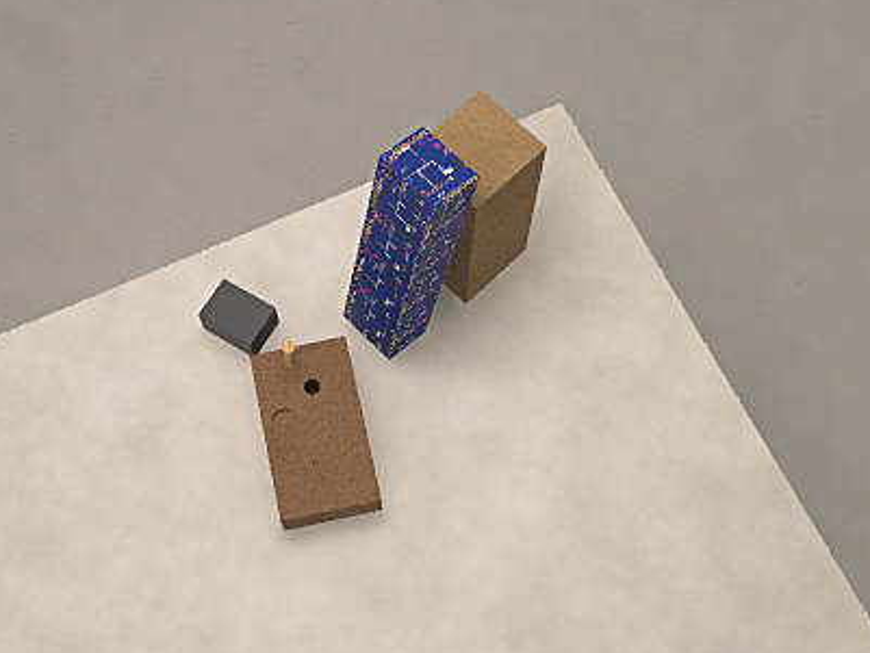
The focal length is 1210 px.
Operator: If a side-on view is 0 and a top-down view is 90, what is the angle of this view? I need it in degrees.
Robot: 68 deg
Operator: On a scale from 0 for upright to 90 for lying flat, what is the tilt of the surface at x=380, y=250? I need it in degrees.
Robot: 13 deg
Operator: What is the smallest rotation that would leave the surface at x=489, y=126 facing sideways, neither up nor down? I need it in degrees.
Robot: 90 deg
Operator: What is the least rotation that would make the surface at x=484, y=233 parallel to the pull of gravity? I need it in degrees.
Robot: 0 deg
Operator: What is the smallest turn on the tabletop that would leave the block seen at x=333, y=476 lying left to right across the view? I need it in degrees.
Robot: 77 deg
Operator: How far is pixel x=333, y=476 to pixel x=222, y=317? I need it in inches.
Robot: 7 inches
